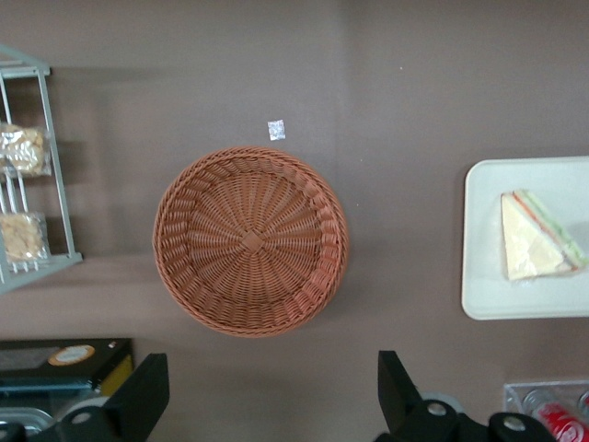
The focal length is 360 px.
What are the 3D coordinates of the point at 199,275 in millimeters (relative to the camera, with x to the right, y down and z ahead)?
(-162, 82, 589)

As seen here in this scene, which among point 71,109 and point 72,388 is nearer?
point 72,388

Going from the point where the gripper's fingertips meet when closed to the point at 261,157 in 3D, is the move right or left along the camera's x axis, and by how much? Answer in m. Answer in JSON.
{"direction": "left", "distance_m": 0.039}

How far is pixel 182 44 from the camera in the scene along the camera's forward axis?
1.823ft

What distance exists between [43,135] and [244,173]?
0.991 feet

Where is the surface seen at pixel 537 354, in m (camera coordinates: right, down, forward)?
(0.416, 0.222, 0.616)

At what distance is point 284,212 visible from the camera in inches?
22.52

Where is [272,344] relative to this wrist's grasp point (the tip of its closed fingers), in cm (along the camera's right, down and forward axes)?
(-3.0, 15.3, 45.6)

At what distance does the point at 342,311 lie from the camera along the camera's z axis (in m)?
0.609

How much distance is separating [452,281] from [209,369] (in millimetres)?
447

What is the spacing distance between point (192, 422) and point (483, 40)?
2.644 ft

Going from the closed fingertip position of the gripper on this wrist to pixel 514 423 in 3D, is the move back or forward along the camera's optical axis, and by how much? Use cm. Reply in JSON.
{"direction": "back", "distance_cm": 7.1}

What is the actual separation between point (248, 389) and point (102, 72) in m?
0.582

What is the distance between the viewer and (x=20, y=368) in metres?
0.526

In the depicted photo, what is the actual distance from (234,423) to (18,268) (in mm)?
436

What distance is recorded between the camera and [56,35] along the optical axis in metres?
0.556

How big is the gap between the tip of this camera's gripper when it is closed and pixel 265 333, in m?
0.412

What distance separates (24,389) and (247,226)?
385mm

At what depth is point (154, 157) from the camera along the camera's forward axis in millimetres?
579

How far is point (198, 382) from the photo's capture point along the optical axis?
24.85 inches

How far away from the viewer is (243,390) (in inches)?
24.88

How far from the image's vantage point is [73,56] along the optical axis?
560mm

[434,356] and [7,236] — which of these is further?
[434,356]

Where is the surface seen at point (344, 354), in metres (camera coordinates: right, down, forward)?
(0.082, 0.224, 0.620)

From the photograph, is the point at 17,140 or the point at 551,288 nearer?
the point at 17,140
